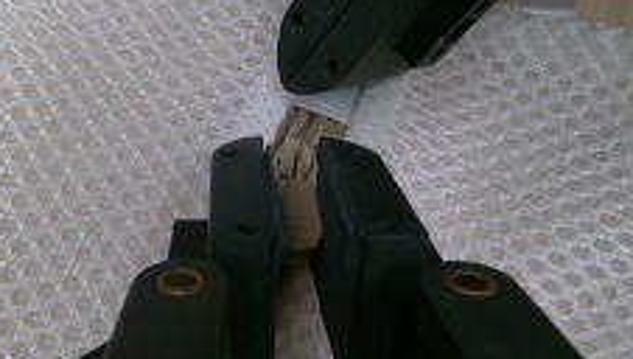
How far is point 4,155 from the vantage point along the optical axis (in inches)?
4.28

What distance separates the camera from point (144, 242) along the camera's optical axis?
110 millimetres

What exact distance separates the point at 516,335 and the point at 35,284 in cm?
8.1

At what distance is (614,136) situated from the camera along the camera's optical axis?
0.442ft

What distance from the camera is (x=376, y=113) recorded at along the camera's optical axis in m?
0.13

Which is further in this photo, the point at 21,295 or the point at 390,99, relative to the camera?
the point at 390,99

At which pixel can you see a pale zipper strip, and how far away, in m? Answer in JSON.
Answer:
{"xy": [298, 166], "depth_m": 0.106}

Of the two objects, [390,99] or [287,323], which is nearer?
[287,323]

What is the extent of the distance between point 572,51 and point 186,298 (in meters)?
0.11

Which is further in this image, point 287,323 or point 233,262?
point 287,323

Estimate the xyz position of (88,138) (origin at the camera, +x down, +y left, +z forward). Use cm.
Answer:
(-0.8, 4.4, 11.4)

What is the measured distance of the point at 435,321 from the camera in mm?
68

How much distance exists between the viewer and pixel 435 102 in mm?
131

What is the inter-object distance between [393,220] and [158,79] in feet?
0.21

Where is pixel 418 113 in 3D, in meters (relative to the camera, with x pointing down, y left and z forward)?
(-0.014, -0.021, 0.130)

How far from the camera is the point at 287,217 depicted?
9.7 centimetres

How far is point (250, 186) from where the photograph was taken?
0.09 metres
